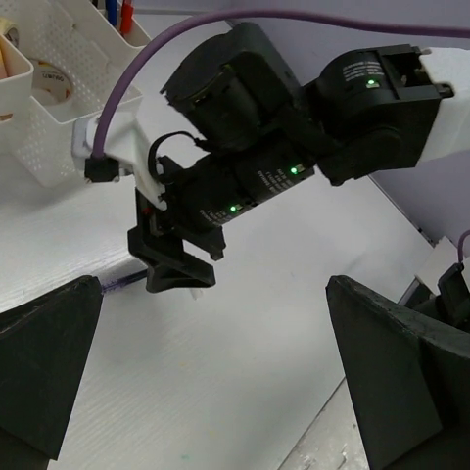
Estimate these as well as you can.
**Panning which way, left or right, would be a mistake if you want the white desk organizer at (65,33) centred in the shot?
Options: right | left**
right

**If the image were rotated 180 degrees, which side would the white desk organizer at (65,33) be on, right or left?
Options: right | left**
right

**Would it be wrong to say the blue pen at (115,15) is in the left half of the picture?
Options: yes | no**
no

